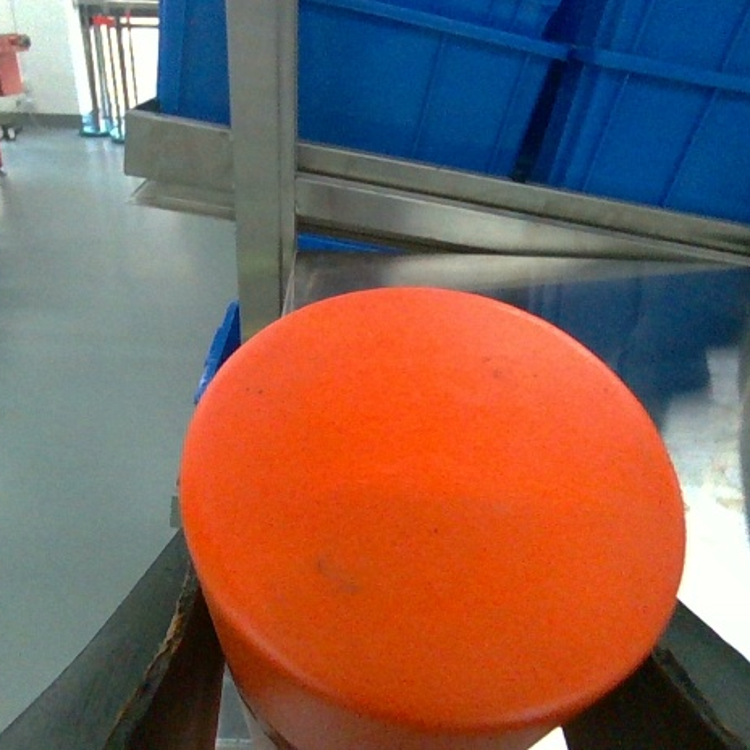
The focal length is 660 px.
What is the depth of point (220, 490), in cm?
6.2
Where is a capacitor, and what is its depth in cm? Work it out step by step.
Pixel: (433, 516)
Endpoints: (183, 518), (684, 518)
Size in pixels = 684 - 183 = 501 px
Physical size ≈ 4.8 cm
Depth = focal length · physical size / size in pixels = 660 · 4.8 / 501 = 6.3 cm
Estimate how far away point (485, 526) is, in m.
0.060
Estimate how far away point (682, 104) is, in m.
0.714
